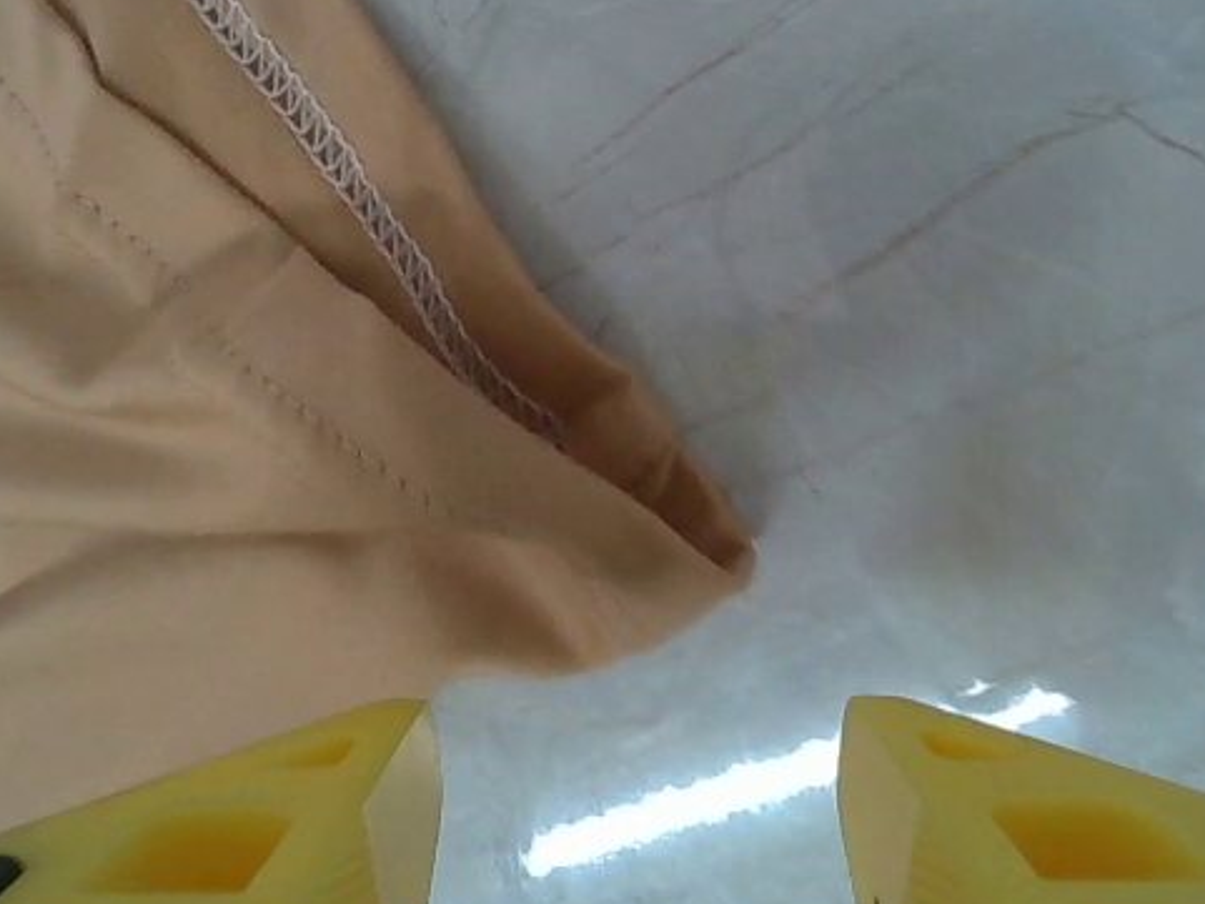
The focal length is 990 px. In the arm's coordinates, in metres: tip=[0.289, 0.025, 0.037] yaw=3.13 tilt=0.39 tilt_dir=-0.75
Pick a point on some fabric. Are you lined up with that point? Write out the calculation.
Fabric: pixel (171, 499)
Going straight down, the gripper lands at: (692, 639)
Gap right in the picture ≈ -0.069 m
Gap up in the picture ≈ 0.012 m
Picture right, in the arm's axes = (cos(yaw), sin(yaw)) = (cos(3.13), sin(3.13)) = (-1.000, 0.012)
Picture up, in the arm's axes = (-sin(yaw), cos(yaw)) = (-0.012, -1.000)
Move = gap right · picture right + gap up · picture up = -0.069 · (-1.000, 0.012) + 0.012 · (-0.012, -1.000) = (0.069, -0.013) m
New position = tip + move = (0.289, 0.025) + (0.069, -0.013) = (0.358, 0.012) m
Length of the move = √(0.069² + (-0.013)²) = 0.070 m
Lined up (within 0.02 m)? 0.070 ≥ 0.02, so no
